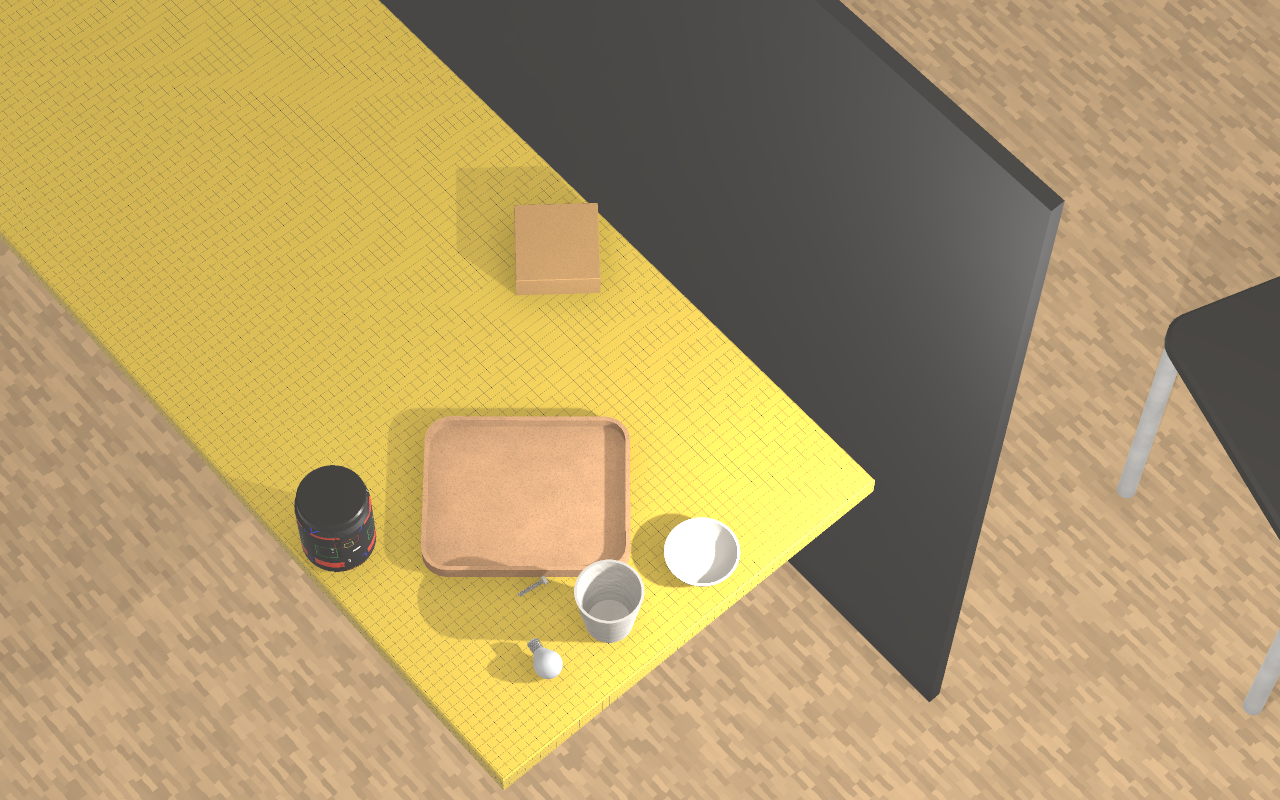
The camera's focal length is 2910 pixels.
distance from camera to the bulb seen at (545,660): 3.15m.
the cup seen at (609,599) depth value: 3.21m.
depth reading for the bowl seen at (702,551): 3.24m.
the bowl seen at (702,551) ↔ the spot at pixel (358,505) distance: 0.39m.
